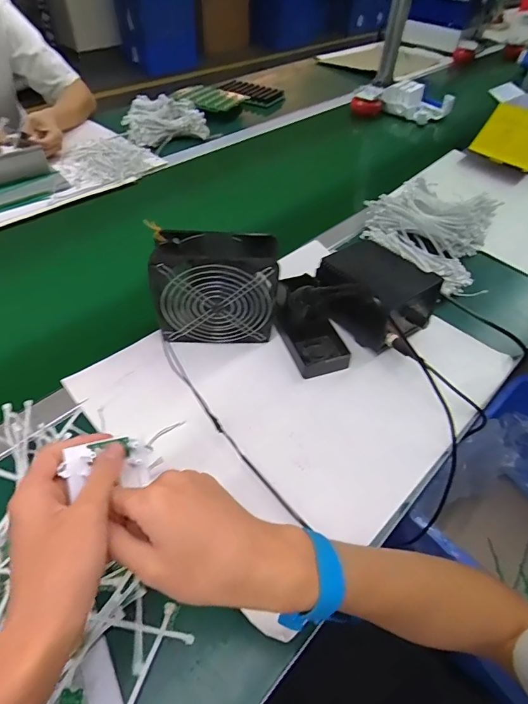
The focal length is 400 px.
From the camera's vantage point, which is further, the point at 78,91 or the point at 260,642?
the point at 78,91

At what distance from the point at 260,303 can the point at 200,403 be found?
14.7 centimetres

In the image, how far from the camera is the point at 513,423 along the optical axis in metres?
0.743

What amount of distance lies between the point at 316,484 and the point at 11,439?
361 millimetres

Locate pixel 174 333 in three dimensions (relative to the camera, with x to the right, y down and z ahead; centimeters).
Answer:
(-12.2, -2.4, 54.5)

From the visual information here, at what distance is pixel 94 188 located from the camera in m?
0.791

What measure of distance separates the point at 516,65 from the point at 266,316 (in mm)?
1568

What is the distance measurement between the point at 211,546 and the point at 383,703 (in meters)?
0.379

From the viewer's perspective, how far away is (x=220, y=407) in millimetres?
565

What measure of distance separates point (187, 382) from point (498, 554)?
729mm

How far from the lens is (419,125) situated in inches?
42.55

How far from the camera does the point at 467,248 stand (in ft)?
2.282

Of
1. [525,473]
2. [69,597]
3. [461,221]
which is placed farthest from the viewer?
[525,473]

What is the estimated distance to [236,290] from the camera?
1.604 feet

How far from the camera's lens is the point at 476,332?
578 millimetres

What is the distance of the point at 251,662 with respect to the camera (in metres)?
0.338

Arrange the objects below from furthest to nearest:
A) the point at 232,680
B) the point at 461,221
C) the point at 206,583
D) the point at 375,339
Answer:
the point at 461,221 > the point at 375,339 > the point at 232,680 > the point at 206,583

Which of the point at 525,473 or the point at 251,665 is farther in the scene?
the point at 525,473

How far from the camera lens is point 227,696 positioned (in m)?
0.323

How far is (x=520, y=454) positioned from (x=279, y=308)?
585 millimetres

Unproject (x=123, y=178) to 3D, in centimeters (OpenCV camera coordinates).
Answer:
(-29.0, -35.8, 83.2)

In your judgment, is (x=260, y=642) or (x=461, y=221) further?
(x=461, y=221)

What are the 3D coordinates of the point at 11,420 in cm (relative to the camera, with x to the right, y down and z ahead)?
(-29.0, 7.8, 46.2)
